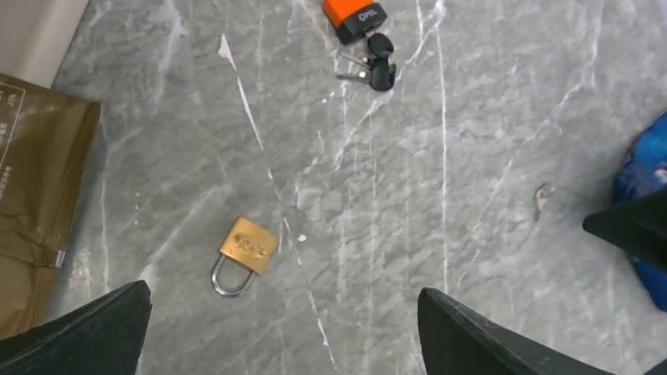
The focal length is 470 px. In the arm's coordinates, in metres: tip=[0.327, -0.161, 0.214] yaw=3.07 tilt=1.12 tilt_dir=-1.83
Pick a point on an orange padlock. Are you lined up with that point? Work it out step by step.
Orange padlock: pixel (349, 11)
Spot straight below the gripper: (190, 315)
Gap right in the image ≈ 0.113 m
Gap up in the image ≈ 0.259 m
Image right, in the arm's axes = (cos(yaw), sin(yaw)) = (cos(3.07), sin(3.07)) = (-0.997, 0.072)
Image up, in the arm's axes = (-sin(yaw), cos(yaw)) = (-0.072, -0.997)
Move = gap right × image right + gap up × image up = 0.113 × (-0.997, 0.072) + 0.259 × (-0.072, -0.997) = (-0.131, -0.250) m
Target = tip + move = (0.327, -0.161) + (-0.131, -0.250) = (0.196, -0.411) m
Distance to move = √((-0.131)² + (-0.250)²) = 0.282 m
Lined up (within 0.02 m)? 0.282 ≥ 0.02, so no
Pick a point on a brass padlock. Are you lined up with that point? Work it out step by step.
Brass padlock: pixel (242, 249)
Spot straight below the gripper: (190, 315)
Gap right in the image ≈ 0.033 m
Gap up in the image ≈ 0.048 m
Image right, in the arm's axes = (cos(yaw), sin(yaw)) = (cos(3.07), sin(3.07)) = (-0.997, 0.072)
Image up, in the arm's axes = (-sin(yaw), cos(yaw)) = (-0.072, -0.997)
Move = gap right × image right + gap up × image up = 0.033 × (-0.997, 0.072) + 0.048 × (-0.072, -0.997) = (-0.036, -0.045) m
Target = tip + move = (0.327, -0.161) + (-0.036, -0.045) = (0.291, -0.206) m
Distance to move = √((-0.036)² + (-0.045)²) = 0.058 m
Lined up (within 0.02 m)? 0.058 ≥ 0.02, so no
